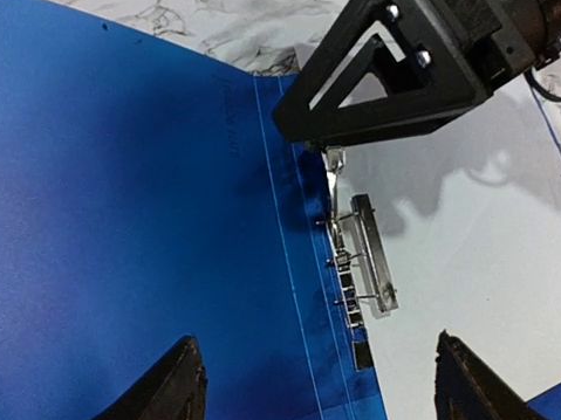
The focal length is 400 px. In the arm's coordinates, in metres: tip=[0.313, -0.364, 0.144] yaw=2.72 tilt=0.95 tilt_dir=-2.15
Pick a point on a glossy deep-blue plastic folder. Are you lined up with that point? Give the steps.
Glossy deep-blue plastic folder: at (132, 207)
Going straight down, the gripper lands at: (271, 355)
Gap right in the image ≈ -0.088 m
Gap up in the image ≈ 0.079 m
Image right, in the arm's axes = (cos(yaw), sin(yaw)) = (cos(2.72), sin(2.72)) = (-0.912, 0.409)
Image up, in the arm's axes = (-sin(yaw), cos(yaw)) = (-0.409, -0.912)
Move = gap right * image right + gap up * image up = -0.088 * (-0.912, 0.409) + 0.079 * (-0.409, -0.912) = (0.048, -0.108) m
Target = tip + move = (0.313, -0.364) + (0.048, -0.108) = (0.361, -0.472) m
Length of the move = sqrt(0.048^2 + (-0.108)^2) = 0.118 m
Lined up (within 0.02 m)? 0.118 >= 0.02, so no
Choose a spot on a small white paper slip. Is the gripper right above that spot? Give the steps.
Small white paper slip: at (498, 264)
Going straight down, the gripper lands at: (271, 355)
Gap right in the image ≈ 0.151 m
Gap up in the image ≈ 0.054 m
Image right, in the arm's axes = (cos(yaw), sin(yaw)) = (cos(2.72), sin(2.72)) = (-0.912, 0.409)
Image up, in the arm's axes = (-sin(yaw), cos(yaw)) = (-0.409, -0.912)
Move = gap right * image right + gap up * image up = 0.151 * (-0.912, 0.409) + 0.054 * (-0.409, -0.912) = (-0.160, 0.013) m
Target = tip + move = (0.313, -0.364) + (-0.160, 0.013) = (0.153, -0.351) m
Length of the move = sqrt((-0.160)^2 + 0.013^2) = 0.161 m
Lined up (within 0.02 m)? 0.161 >= 0.02, so no
